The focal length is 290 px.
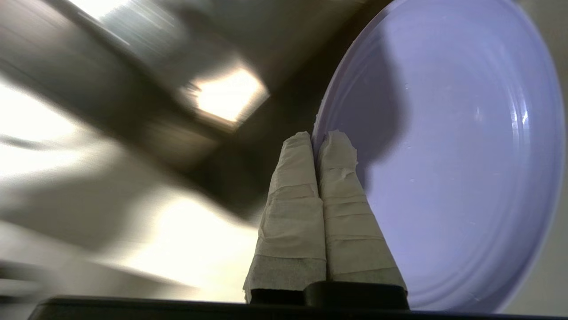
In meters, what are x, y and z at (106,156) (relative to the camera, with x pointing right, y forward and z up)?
(-0.140, 0.221, 0.004)

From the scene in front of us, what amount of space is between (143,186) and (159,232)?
53 mm

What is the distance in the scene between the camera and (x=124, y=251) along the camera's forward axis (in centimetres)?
26.4

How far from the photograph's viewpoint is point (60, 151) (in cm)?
20.6

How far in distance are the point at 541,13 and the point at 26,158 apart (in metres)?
0.52

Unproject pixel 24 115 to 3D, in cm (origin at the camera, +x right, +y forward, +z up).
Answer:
(-17.3, 18.8, 3.0)

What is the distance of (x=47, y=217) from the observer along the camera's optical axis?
22.2cm

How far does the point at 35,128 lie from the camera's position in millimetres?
194

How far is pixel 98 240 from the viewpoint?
0.814ft

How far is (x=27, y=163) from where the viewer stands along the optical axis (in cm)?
20.1

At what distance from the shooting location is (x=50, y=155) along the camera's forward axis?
205mm

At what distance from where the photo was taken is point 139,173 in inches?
9.28

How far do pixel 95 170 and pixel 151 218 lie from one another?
0.06 m

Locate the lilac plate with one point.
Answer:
(461,168)
